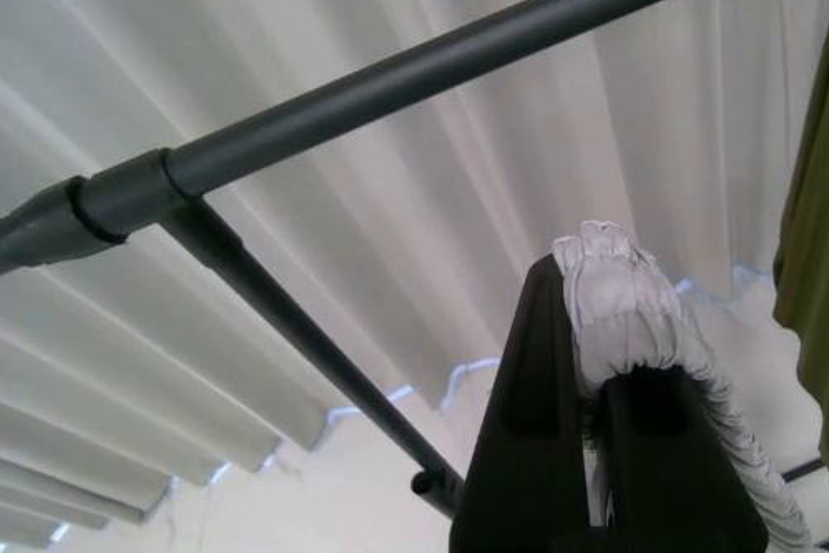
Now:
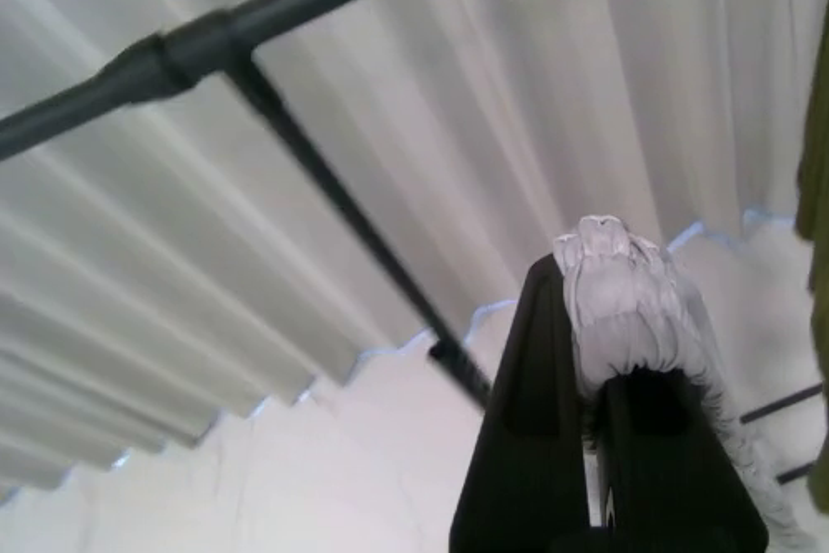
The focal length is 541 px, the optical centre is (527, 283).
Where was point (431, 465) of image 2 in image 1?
[405, 543]
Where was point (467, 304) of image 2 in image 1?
[445, 363]
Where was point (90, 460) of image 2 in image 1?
[24, 539]
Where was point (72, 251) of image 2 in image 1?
[1, 321]
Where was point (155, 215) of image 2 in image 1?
[100, 280]
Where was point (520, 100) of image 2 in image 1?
[505, 161]
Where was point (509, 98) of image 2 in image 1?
[493, 159]
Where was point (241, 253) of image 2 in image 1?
[199, 316]
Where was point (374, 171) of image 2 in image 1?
[347, 232]
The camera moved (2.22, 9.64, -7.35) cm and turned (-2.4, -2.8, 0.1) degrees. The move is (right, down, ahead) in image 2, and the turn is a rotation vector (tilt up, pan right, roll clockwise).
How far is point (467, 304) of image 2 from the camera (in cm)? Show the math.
Match in image 1: (445, 363)
Lens distortion: small
Corrected for the turn = (445, 363) rotated by (2.4, 2.8, -0.1) degrees = (472, 340)
Parallax in y = 340 - 304 = 36 px
Pixels from centre = 340 - 283 = 57 px
Depth = (focal length * move down - pixels from centre * move ahead) / parallax = (541 * 9.64 - 57 * (-7.35)) / 36 = (5215.24 - (-418.95)) / 36 = 5634.19 / 36 = 156.5 cm
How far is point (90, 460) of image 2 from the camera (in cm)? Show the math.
Match in image 1: (24, 539)
Lens distortion: too large to triangulate
Estimated depth: about 168.4 cm
